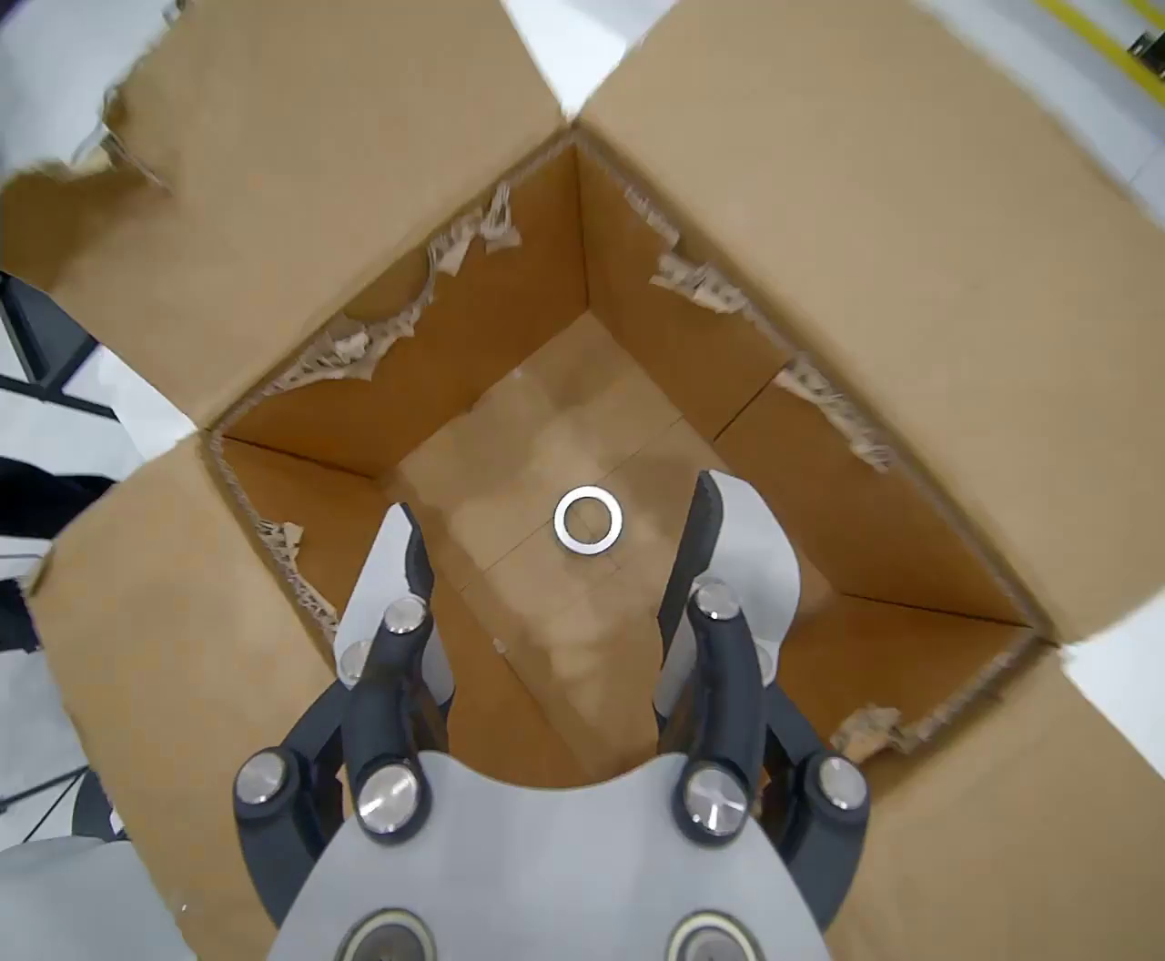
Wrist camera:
The real-world distance between the box located at x=806, y=255 and the round metal flange located at x=601, y=495 is approximately 20.6 cm.
Width-wise, the round metal flange located at x=601, y=495 comes in at 5.1 cm.
From the camera's viewpoint, the closer of the round metal flange located at x=601, y=495 and the box is the box.
